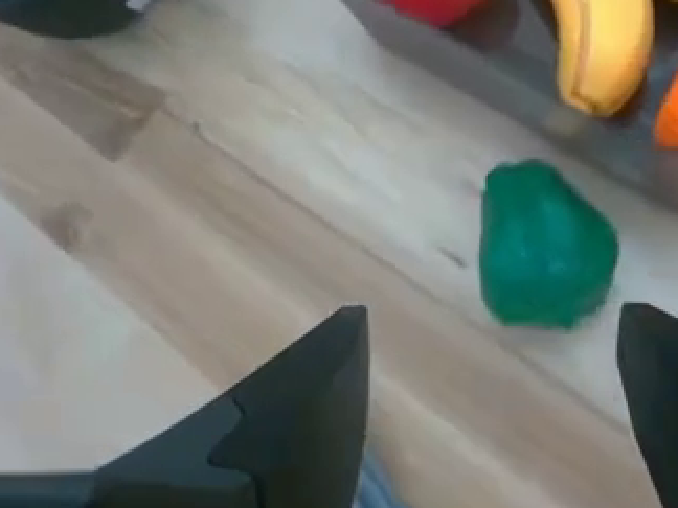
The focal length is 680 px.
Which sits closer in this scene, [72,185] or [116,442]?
[116,442]

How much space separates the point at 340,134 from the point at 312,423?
221 mm

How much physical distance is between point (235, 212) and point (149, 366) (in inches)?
2.81

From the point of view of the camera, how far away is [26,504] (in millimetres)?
39

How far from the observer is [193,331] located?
0.288 m

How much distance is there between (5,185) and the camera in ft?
1.122

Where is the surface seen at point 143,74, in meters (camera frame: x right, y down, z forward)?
(-0.090, -0.085, 0.329)

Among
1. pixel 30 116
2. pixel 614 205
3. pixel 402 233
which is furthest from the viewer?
pixel 30 116

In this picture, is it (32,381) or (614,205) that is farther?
(32,381)

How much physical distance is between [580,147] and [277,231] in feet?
0.411

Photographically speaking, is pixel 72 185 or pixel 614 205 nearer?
pixel 614 205

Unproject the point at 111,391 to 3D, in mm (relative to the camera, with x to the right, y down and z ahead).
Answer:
(-91, 56, 295)

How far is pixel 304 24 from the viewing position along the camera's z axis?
0.997ft

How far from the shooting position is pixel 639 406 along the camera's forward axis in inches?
3.66

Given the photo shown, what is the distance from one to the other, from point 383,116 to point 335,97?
24 millimetres

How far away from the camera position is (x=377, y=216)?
27.0cm

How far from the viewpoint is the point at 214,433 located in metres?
0.068

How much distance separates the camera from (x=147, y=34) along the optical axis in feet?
1.094

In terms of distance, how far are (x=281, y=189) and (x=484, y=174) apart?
85 millimetres

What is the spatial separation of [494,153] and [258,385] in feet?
0.657

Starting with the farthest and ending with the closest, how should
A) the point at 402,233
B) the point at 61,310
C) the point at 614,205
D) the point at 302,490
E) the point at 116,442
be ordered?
the point at 61,310, the point at 116,442, the point at 402,233, the point at 614,205, the point at 302,490

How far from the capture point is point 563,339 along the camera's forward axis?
235 mm

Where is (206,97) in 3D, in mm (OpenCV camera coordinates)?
(-59, -71, 313)
